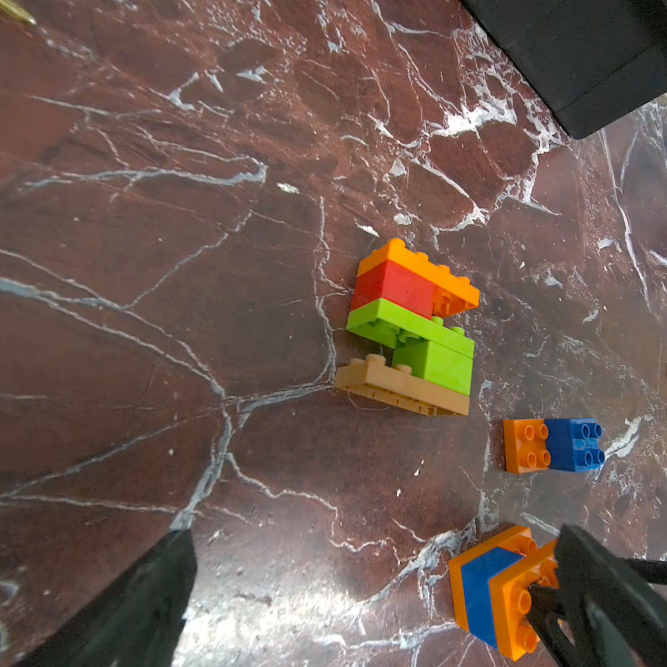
estimated depth of the five-shaped lego build located at column 495, row 571:
19.4 centimeters
the five-shaped lego build located at column 495, row 571 left/right from fingers:
6.4 centimeters to the right
